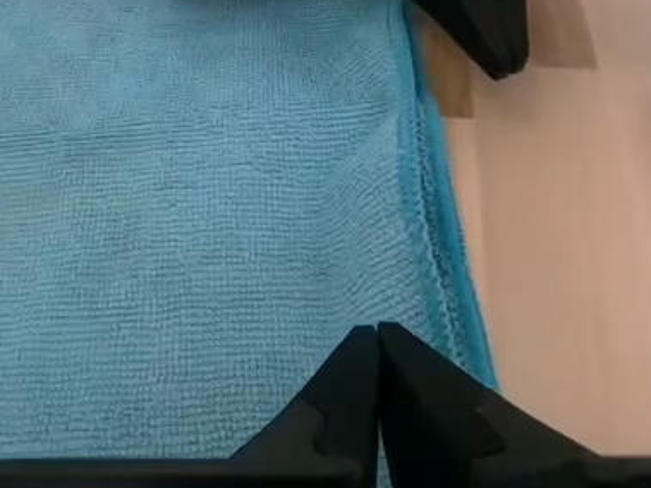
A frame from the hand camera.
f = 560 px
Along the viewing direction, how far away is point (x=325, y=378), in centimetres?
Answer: About 7.9 centimetres.
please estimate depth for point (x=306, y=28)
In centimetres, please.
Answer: About 19.1 centimetres.
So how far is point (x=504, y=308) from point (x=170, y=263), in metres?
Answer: About 0.085 metres.
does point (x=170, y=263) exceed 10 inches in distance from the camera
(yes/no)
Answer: No.
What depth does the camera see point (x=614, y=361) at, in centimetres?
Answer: About 13.0 centimetres.
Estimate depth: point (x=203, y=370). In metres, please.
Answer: About 0.128 metres.
